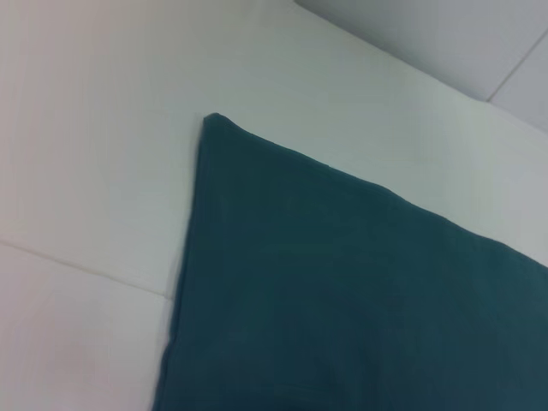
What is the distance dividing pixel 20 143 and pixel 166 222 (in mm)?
101

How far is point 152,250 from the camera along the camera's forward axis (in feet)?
1.041

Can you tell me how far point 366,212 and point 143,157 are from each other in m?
0.198

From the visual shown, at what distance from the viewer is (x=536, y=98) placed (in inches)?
32.73

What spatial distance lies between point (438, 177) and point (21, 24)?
1.402 ft

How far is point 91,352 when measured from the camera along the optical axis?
25.6cm

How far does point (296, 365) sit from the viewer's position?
0.307 m

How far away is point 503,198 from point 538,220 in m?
0.050

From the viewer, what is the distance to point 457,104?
2.525 feet

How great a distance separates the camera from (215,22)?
582 mm

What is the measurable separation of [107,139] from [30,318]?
0.153 m

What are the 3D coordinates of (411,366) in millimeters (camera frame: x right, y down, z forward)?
(96, 106, 353)

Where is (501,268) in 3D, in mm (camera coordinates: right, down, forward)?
(222, 57, 502)

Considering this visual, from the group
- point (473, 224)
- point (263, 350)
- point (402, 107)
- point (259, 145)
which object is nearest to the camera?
point (263, 350)

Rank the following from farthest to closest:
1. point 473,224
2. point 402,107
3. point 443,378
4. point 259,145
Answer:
point 402,107 > point 473,224 > point 259,145 > point 443,378

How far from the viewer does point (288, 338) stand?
0.318 metres

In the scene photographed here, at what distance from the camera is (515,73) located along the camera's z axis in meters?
0.803

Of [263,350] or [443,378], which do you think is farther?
[443,378]

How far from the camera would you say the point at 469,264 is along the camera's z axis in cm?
48.0

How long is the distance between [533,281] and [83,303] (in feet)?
1.412

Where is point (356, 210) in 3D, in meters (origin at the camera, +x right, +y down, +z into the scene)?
(0.077, 0.001, 0.453)

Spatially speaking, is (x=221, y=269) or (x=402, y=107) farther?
(x=402, y=107)

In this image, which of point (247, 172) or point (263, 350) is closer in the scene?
point (263, 350)
